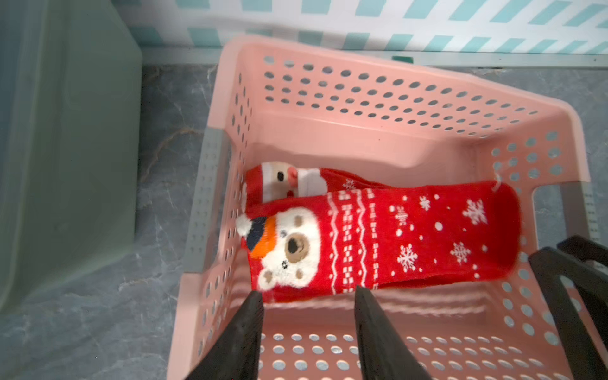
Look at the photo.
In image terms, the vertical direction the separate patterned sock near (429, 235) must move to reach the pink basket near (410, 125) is up.
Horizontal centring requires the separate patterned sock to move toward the left.
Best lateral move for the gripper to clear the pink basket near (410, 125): left.
